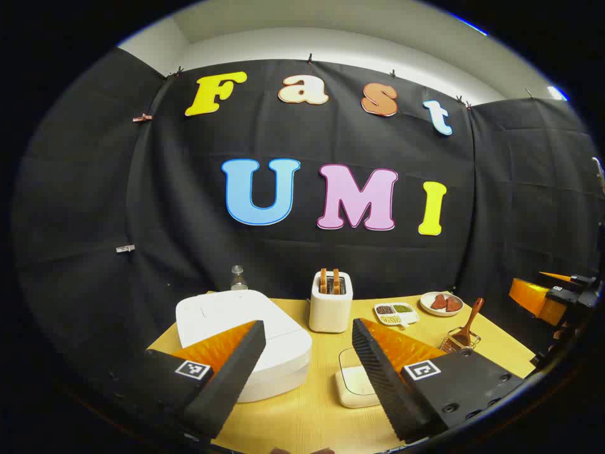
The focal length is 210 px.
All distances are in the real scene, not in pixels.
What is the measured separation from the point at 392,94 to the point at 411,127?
0.243 meters

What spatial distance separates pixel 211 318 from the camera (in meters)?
0.364

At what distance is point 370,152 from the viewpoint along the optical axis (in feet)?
2.669

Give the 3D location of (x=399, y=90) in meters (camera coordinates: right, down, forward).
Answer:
(0.538, -0.876, 0.779)

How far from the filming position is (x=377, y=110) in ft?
2.564

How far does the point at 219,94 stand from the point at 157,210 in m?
0.718

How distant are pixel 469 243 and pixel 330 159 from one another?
91.2cm

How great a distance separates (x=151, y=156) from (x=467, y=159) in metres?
1.688

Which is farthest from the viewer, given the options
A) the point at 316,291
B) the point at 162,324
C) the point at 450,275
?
the point at 450,275

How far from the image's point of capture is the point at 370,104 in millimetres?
781

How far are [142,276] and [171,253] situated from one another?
218 mm

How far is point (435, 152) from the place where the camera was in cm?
80.7

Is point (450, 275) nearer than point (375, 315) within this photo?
No

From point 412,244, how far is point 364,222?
273 millimetres

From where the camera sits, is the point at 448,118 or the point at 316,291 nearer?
the point at 316,291

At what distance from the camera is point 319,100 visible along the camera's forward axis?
76.9cm

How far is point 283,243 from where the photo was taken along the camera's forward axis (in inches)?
32.94

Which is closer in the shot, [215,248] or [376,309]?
[376,309]

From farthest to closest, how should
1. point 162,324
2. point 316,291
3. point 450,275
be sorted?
point 450,275 → point 162,324 → point 316,291

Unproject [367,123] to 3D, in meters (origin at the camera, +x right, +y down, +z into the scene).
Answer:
(0.304, -0.555, 0.802)

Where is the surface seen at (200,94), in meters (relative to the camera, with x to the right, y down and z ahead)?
(-0.532, -0.787, 0.727)

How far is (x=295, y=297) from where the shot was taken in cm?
84.9

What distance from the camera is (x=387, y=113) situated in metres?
0.780
